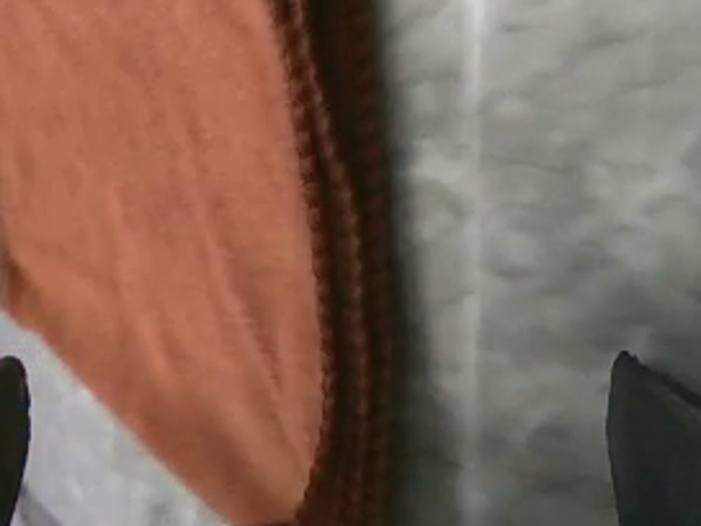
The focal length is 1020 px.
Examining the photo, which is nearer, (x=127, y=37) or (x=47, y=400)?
(x=127, y=37)

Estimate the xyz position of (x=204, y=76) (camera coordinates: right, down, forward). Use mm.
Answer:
(-31, -40, 215)

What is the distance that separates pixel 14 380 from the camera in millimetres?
143

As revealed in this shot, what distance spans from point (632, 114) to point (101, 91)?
0.179m

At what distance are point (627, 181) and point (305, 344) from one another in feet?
0.295

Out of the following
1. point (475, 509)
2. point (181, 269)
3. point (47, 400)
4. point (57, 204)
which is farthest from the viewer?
point (47, 400)

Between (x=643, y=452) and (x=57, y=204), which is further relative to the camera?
(x=57, y=204)

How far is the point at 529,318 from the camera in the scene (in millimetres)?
167

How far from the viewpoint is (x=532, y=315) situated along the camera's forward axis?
0.544 ft

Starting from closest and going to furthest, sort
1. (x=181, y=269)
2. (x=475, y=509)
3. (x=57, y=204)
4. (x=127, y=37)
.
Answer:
(x=475, y=509) → (x=127, y=37) → (x=181, y=269) → (x=57, y=204)

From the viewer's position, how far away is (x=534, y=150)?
153 millimetres

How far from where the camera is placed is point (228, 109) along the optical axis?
21.0 cm

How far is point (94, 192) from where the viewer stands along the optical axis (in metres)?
0.311

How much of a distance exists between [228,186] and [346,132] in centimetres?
4.7

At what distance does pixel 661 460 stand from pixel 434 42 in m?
0.077

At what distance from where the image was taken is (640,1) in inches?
5.02

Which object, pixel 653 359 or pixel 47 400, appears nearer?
pixel 653 359

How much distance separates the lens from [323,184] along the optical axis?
0.616ft

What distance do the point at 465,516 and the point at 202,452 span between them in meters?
0.114

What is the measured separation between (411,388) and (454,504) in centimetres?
2.5

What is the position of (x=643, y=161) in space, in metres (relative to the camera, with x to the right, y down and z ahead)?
(0.039, -0.014, 0.135)

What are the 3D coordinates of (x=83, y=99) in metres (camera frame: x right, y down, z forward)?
(-0.077, -0.047, 0.292)

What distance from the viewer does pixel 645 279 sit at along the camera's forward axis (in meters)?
0.141
